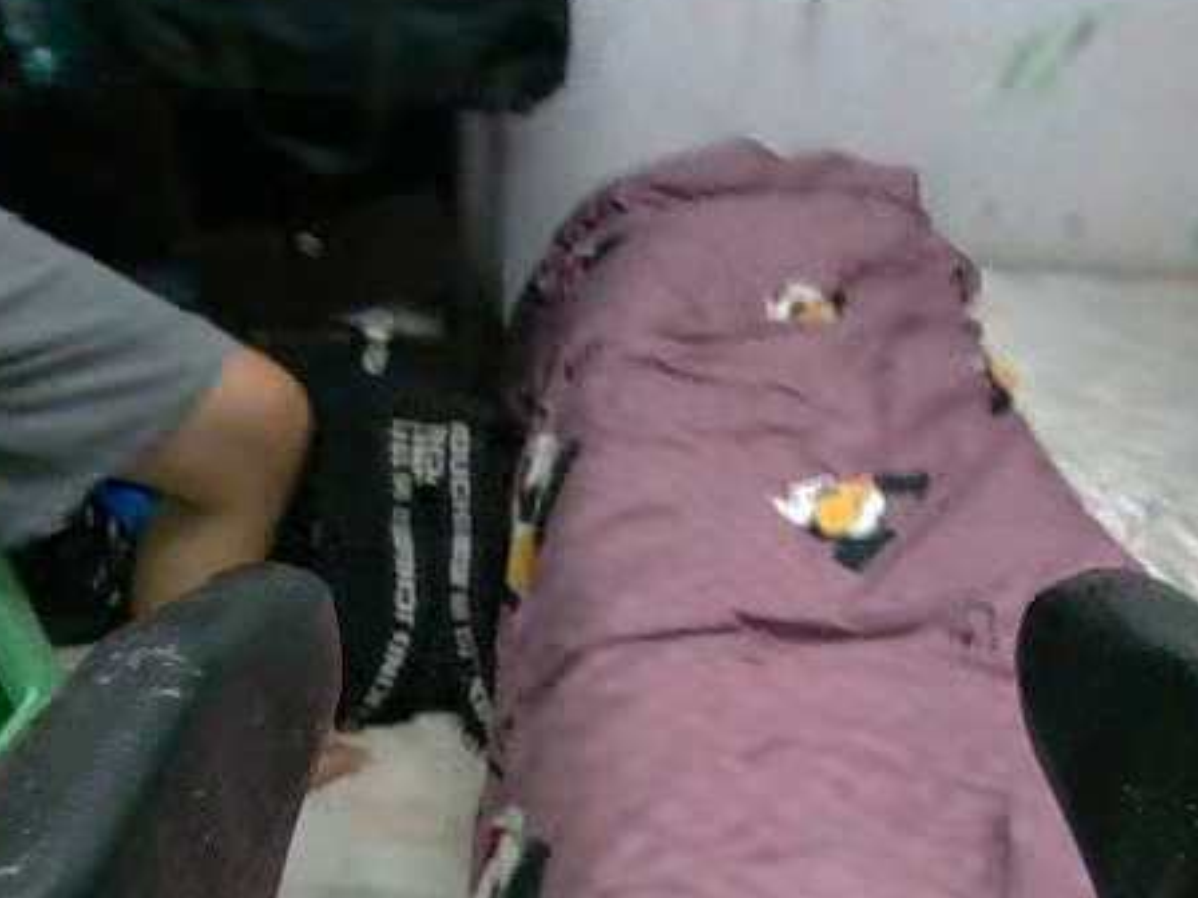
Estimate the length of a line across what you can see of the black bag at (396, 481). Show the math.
True size ~ 43.0 cm
Edges: (387, 332), (412, 716)
Size in the image = sqrt((412 - 387)**2 + (716 - 332)**2) = 385 px
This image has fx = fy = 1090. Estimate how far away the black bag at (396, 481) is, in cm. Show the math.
Distance = focal length * true size / size in the image = 1090 * 43.0 / 385 = 121.7 cm
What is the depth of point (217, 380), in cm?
84.1
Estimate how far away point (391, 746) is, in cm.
118.1
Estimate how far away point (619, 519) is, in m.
0.85
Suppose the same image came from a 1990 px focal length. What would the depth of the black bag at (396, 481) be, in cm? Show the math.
Distance = focal length * true size / size in the image = 1990 * 43.0 / 385 = 222.3 cm
